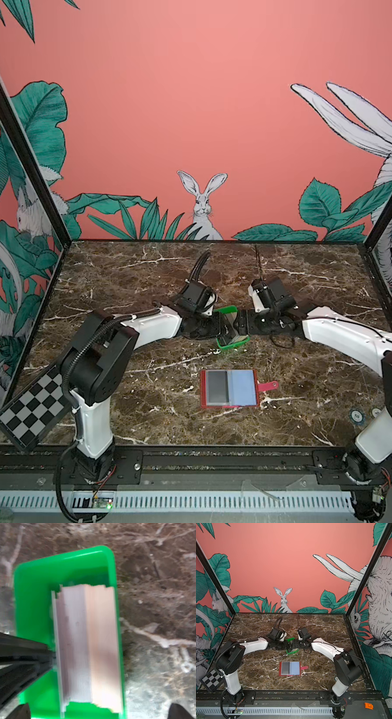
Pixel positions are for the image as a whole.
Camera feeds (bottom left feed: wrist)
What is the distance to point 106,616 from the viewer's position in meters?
0.131

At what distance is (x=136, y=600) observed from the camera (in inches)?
6.63

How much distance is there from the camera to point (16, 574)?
161mm

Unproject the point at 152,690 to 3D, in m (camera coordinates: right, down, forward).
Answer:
(0.049, 0.059, 0.166)

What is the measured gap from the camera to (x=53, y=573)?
16.6 cm

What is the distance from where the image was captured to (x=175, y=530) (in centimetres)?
15.7

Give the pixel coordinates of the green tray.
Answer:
(35, 601)

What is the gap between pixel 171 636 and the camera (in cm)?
16.0

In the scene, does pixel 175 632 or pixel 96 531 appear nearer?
pixel 175 632

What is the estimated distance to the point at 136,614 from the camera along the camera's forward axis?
169 millimetres

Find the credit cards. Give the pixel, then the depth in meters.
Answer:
(87, 644), 0.136 meters

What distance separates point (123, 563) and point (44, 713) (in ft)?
0.482

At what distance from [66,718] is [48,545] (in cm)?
16.5

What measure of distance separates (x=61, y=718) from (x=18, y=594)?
0.352 ft

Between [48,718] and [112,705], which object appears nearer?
[112,705]

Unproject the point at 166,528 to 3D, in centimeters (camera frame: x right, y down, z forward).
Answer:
(6.2, -8.0, 15.9)

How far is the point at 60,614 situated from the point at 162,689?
0.360ft

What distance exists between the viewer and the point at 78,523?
0.186 m

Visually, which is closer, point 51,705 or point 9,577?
point 51,705
